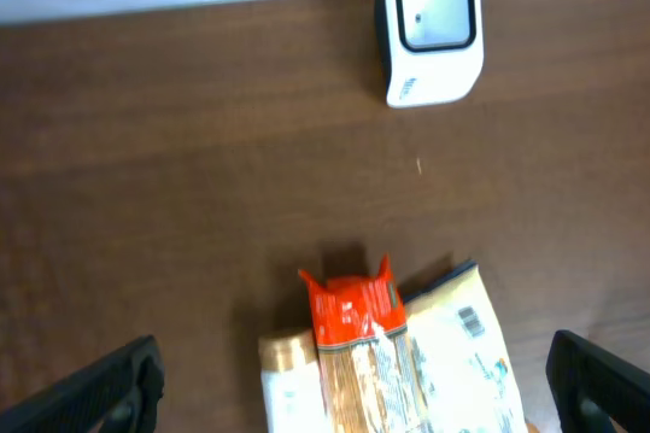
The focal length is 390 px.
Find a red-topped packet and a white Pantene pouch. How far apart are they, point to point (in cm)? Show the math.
Red-topped packet: at (374, 402), depth ≈ 32.4 cm
White Pantene pouch: at (455, 331), depth ≈ 34.4 cm
Gap across the image ≈ 9.0 cm
Depth gap = 34.4 - 32.4 = 2.0 cm
Distance = √(gap across the image² + depth gap²) = √(9.0² + 2.0²) = 9.2 cm
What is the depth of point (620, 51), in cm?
45.6
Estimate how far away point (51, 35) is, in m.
0.377
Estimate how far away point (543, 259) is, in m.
0.404
